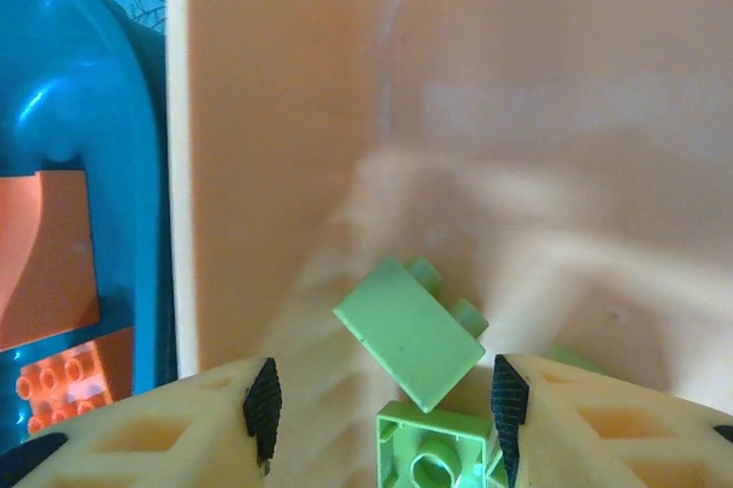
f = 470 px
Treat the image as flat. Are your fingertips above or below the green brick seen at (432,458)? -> above
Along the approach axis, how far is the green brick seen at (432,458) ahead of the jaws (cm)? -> 1.7
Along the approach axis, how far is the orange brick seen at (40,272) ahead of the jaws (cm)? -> 7.8
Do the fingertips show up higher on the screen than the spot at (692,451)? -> yes
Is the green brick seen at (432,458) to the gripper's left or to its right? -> right
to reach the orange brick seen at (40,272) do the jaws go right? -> no
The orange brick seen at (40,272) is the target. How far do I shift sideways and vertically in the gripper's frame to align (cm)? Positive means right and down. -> -12.8, 2.7
